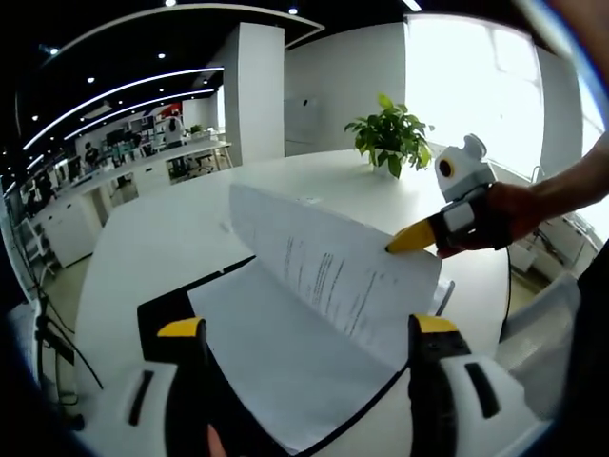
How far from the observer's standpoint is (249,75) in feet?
6.65

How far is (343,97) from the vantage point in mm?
2417

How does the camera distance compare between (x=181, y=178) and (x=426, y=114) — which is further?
(x=181, y=178)

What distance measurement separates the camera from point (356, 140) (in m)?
0.85

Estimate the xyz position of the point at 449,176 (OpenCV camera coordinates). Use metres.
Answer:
(0.176, -0.064, 0.196)

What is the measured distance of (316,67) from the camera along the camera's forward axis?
2476 millimetres

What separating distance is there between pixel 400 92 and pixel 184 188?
2.52m

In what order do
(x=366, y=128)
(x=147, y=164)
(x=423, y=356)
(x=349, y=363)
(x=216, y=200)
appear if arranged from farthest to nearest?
(x=147, y=164) → (x=366, y=128) → (x=216, y=200) → (x=349, y=363) → (x=423, y=356)

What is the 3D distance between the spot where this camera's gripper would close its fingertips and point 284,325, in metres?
0.15

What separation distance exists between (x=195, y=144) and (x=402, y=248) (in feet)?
10.27

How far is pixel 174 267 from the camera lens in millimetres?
335

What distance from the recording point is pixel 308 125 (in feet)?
9.81

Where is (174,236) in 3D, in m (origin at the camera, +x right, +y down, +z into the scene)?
(-0.336, 0.020, 0.429)

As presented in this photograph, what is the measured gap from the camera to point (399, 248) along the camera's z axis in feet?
0.57

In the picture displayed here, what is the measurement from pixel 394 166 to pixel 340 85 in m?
2.47

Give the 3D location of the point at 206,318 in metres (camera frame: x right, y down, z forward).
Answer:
(-0.146, 0.131, 0.246)

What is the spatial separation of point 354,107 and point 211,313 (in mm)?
2897

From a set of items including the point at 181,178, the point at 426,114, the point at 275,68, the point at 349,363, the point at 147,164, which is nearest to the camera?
the point at 349,363

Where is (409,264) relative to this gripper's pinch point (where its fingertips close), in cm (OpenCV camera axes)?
(9.6, -2.4, 6.0)

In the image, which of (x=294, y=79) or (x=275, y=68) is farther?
(x=294, y=79)

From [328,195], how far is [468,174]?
48.0 cm

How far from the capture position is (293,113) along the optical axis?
3.10 meters

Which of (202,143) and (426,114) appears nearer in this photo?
(426,114)

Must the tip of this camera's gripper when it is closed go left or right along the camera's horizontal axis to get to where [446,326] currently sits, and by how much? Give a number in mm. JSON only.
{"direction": "right", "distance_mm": 72}

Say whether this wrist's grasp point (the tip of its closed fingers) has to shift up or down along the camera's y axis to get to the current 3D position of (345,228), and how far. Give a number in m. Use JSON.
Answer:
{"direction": "up", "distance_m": 0.059}

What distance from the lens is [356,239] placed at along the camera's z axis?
207 millimetres

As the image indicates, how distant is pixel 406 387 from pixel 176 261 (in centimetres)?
45.1
